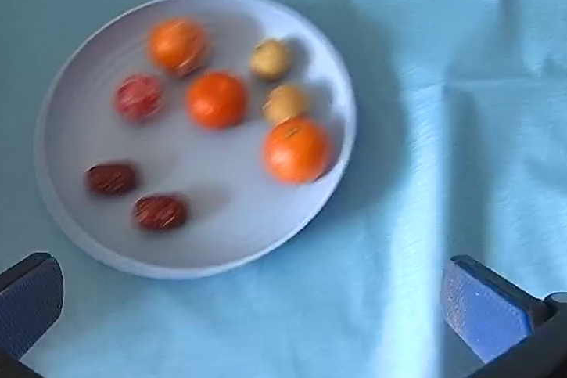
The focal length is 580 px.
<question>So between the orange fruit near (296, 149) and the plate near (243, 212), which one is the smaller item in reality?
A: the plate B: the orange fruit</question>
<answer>B</answer>
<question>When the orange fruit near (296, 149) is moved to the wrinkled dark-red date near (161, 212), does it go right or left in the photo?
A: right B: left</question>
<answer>B</answer>
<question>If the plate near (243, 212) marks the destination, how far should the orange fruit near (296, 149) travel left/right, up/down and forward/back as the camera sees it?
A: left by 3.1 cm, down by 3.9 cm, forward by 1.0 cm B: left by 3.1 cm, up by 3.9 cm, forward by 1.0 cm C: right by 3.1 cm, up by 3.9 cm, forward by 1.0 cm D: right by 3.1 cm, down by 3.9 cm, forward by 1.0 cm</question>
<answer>A</answer>
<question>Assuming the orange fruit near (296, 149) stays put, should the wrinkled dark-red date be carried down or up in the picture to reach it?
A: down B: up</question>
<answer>B</answer>
